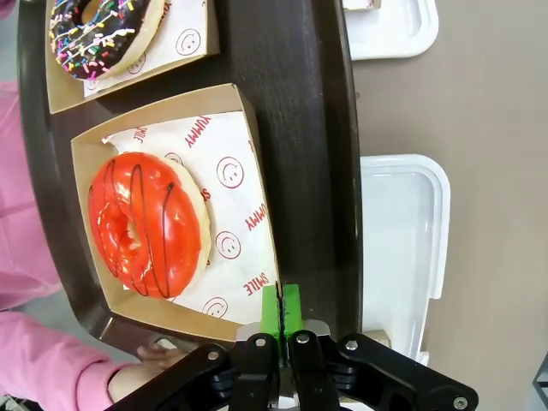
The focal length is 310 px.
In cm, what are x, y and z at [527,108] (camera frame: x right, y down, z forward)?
(30.4, -12.2, 26.5)

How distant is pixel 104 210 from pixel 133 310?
0.269 feet

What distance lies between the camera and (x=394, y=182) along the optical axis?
0.337 m

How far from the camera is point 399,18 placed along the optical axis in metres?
0.274

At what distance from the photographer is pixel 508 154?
11.45 inches

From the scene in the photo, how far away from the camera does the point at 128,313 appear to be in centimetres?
20.4

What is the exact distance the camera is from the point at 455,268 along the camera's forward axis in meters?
0.350

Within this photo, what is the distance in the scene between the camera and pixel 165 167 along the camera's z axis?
15.9 centimetres

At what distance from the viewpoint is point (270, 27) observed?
0.138 m

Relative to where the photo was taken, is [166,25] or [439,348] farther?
[439,348]

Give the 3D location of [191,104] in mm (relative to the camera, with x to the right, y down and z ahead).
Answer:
(-42, -54, 148)

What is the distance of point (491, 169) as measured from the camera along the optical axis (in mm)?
303

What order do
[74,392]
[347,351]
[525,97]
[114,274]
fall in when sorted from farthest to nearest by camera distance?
1. [525,97]
2. [74,392]
3. [114,274]
4. [347,351]

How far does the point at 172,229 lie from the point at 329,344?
9.7cm

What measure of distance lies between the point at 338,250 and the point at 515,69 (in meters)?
0.330

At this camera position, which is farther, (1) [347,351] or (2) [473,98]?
(2) [473,98]

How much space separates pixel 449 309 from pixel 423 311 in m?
0.052

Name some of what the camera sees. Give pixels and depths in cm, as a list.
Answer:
- paper-lined cardboard box (250, 129): 13.8 cm
